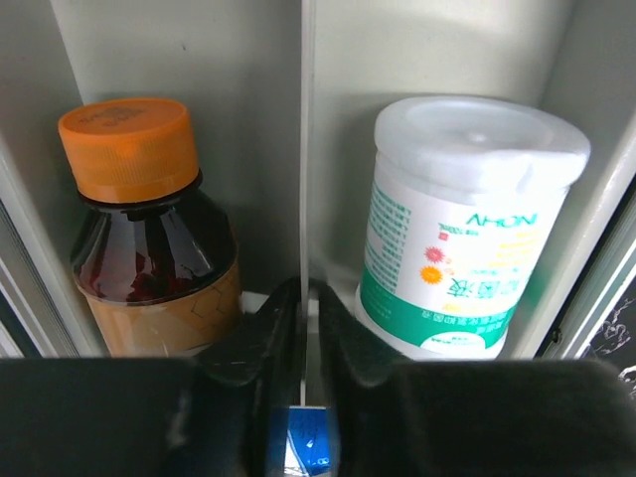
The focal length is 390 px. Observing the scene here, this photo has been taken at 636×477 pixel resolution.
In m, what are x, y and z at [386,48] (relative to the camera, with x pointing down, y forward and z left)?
(-0.067, 0.133, -0.026)

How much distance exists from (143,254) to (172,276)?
1.1cm

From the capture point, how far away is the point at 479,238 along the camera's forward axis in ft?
0.298

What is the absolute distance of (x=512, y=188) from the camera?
102 millimetres

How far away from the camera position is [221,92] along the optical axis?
5.89 inches

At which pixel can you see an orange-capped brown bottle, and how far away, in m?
[154, 248], 0.121 m

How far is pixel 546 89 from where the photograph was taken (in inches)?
5.42

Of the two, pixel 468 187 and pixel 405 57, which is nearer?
pixel 468 187

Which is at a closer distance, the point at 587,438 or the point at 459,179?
the point at 587,438

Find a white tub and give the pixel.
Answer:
[457, 238]

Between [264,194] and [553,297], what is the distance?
0.378ft

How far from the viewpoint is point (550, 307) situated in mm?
115

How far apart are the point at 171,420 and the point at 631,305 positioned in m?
0.327

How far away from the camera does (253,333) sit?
0.305ft

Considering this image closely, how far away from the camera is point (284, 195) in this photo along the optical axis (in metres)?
0.171

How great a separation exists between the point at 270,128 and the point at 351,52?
0.141ft

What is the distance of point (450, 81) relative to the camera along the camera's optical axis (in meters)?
0.139

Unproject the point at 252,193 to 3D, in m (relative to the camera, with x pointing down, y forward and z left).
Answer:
(-0.021, 0.172, 0.025)

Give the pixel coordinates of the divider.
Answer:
(303, 149)

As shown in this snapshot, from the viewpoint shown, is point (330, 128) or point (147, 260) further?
point (330, 128)
